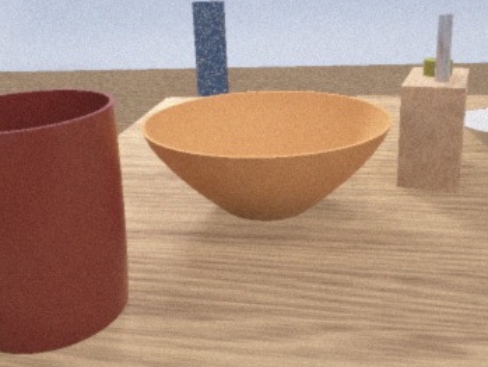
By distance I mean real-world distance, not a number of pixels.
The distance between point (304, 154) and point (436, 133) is 14.3cm.
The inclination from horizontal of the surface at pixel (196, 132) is 52 deg.
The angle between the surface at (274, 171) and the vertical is 29 deg.
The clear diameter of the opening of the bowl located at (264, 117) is 16.9cm.
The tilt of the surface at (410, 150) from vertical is 0 deg.
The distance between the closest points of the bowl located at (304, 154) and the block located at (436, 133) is 1.6cm.
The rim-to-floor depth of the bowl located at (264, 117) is 6.1cm.
